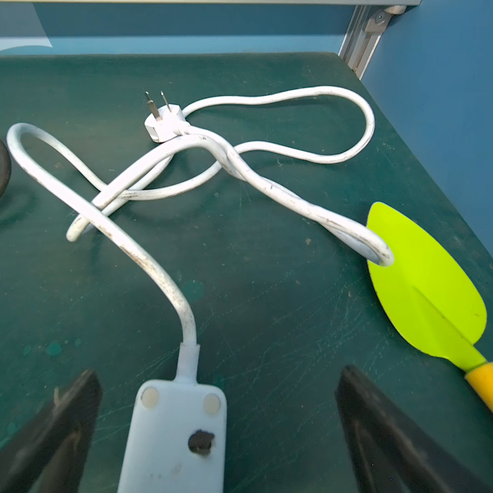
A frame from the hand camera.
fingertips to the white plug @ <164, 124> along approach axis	0.205 meters.
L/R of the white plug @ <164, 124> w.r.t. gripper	Left.
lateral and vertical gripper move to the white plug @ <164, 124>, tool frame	0.046 meters to the left, 0.058 meters up.
